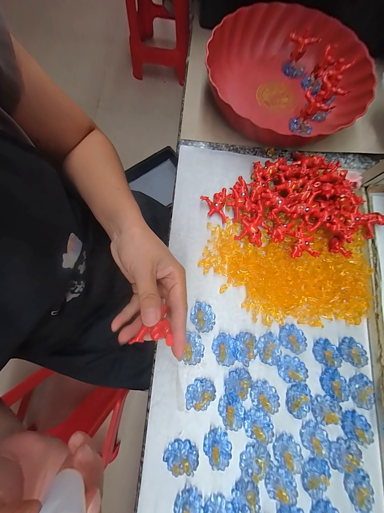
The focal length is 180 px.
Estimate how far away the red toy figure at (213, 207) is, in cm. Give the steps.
Opposite edges: (223, 187), (223, 223)
Physical span ~ 5.1 cm
Span in pixels = 223 - 187 = 36 px
Depth = focal length * physical span / span in pixels = 180 * 5.1 / 36 = 25.5 cm
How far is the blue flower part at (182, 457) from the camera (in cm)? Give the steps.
Opposite edges: (177, 438), (177, 476)
Physical span ~ 4.3 cm
Span in pixels = 476 - 438 = 38 px
Depth = focal length * physical span / span in pixels = 180 * 4.3 / 38 = 20.4 cm
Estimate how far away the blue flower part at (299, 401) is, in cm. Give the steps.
Opposite edges: (298, 383), (298, 419)
Physical span ~ 4.3 cm
Span in pixels = 419 - 383 = 36 px
Depth = focal length * physical span / span in pixels = 180 * 4.3 / 36 = 21.5 cm
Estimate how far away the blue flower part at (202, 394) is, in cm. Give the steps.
Opposite edges: (198, 378), (198, 411)
Physical span ~ 3.9 cm
Span in pixels = 411 - 378 = 33 px
Depth = focal length * physical span / span in pixels = 180 * 3.9 / 33 = 21.3 cm
